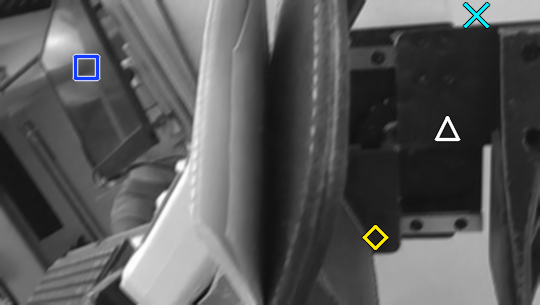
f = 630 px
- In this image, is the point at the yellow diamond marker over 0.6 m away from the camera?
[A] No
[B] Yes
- A
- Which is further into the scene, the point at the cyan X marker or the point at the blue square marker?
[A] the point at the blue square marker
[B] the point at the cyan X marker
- A
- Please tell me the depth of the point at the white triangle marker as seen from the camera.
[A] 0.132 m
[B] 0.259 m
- B
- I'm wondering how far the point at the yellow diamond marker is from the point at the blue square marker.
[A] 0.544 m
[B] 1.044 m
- A
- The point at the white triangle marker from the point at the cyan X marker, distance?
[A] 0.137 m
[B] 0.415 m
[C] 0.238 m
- B
